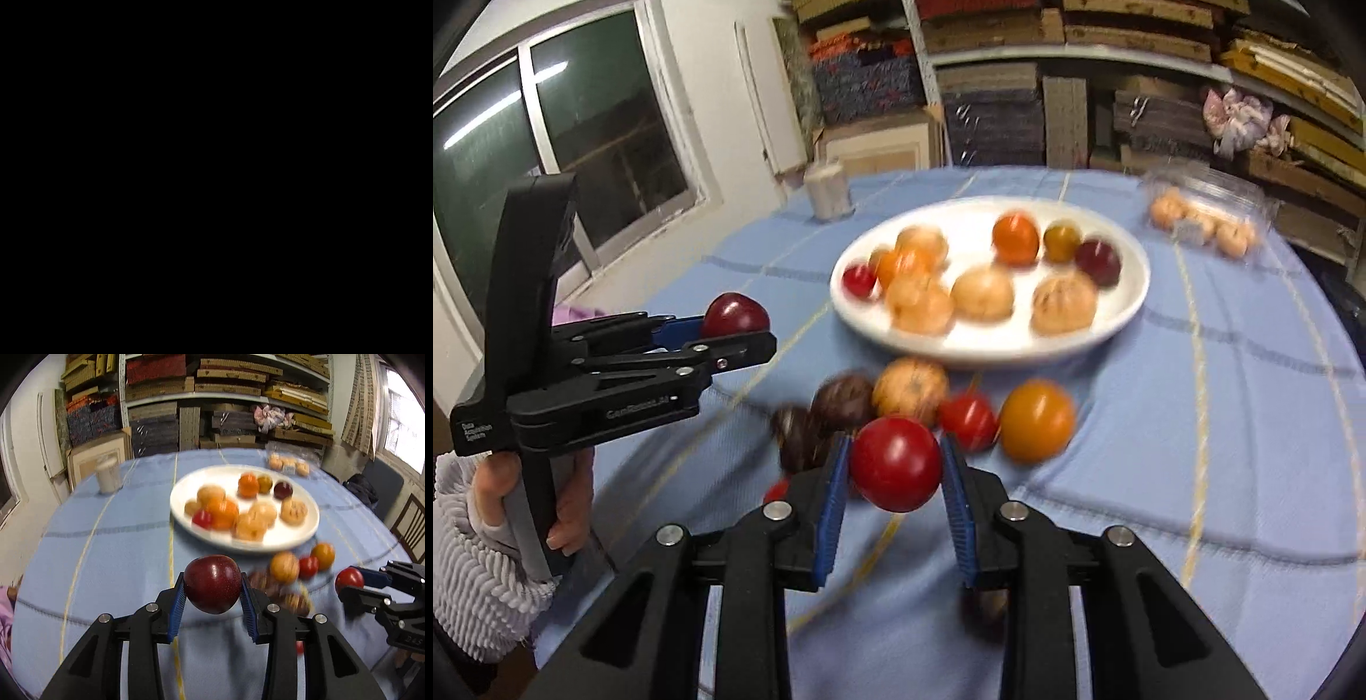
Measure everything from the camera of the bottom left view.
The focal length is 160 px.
Depth to the blue tablecloth at pixel (111, 556), please. Measure in mm.
205 millimetres
Tell me how far it is between the blue tablecloth at pixel (111, 556) and the spot at (87, 538). Measure in mm.
86 millimetres
please estimate depth for the dark red apple at pixel (212, 584)
Measure in mm.
94 millimetres
The spot at (292, 570) is how far from the camera? Measure in mm.
164 millimetres
